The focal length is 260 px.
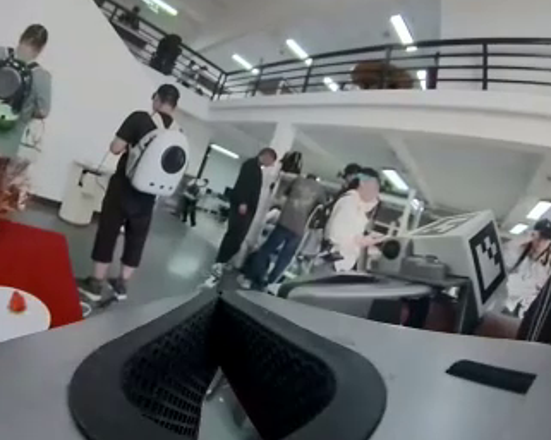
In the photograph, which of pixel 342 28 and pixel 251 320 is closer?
pixel 251 320

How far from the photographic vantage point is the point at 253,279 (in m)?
3.379

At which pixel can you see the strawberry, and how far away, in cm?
[16,301], 31.9 cm

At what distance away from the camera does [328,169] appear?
16.226ft

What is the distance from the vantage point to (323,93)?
356.2cm

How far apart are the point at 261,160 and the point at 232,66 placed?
11.007 feet

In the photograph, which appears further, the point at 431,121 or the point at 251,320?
the point at 431,121

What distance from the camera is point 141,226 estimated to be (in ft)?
5.472

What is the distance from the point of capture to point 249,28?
14.991 ft

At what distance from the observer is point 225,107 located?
4.870 meters

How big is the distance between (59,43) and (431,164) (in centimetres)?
577.8

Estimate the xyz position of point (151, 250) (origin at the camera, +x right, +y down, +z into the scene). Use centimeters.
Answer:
(-150.9, 42.1, 302.1)

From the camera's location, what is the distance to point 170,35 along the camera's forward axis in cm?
401.8

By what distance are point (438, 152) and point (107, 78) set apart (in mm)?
4877

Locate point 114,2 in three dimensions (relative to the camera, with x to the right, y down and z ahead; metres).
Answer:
(-2.813, -3.955, 3.071)

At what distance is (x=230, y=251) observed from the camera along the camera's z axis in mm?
3505

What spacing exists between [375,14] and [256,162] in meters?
3.547
